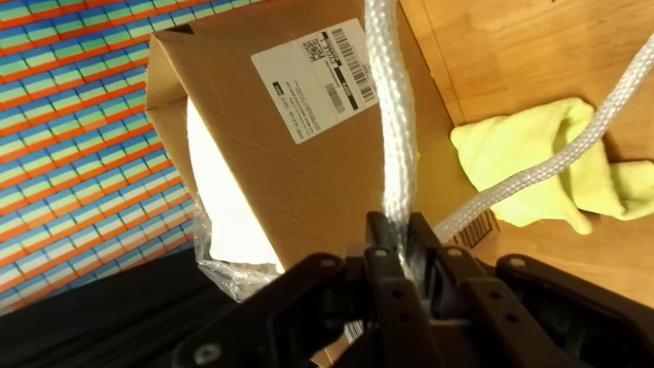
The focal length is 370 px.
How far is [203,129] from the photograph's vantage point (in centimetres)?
48.7

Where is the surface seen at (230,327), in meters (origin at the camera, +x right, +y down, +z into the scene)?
(-0.024, 0.035, 0.091)

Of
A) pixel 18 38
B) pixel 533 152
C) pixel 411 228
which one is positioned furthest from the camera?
pixel 18 38

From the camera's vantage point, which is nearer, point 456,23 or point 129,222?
point 456,23

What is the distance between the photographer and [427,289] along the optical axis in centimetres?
13.8

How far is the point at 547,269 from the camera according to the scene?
0.117m

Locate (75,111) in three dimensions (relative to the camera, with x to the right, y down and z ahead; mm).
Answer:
(-461, -136, 685)

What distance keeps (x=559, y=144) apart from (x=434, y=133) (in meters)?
0.153

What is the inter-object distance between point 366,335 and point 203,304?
0.651 m

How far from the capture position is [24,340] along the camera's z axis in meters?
0.582

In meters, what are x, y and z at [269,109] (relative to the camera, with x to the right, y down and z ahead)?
(-0.061, -0.079, 0.388)

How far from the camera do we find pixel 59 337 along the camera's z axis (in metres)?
0.598

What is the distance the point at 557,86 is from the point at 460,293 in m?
0.388

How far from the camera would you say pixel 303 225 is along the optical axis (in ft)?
1.296

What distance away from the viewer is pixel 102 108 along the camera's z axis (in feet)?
2.313

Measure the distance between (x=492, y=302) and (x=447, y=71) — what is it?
0.465m

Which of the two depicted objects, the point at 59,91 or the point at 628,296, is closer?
the point at 628,296

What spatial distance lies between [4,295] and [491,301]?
2.741 feet

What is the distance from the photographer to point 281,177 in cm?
38.5

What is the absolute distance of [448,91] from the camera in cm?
51.7

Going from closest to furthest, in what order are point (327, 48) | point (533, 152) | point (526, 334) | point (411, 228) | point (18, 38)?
point (526, 334), point (411, 228), point (533, 152), point (327, 48), point (18, 38)

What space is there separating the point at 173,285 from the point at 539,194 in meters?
0.595

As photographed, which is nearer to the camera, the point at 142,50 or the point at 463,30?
the point at 463,30
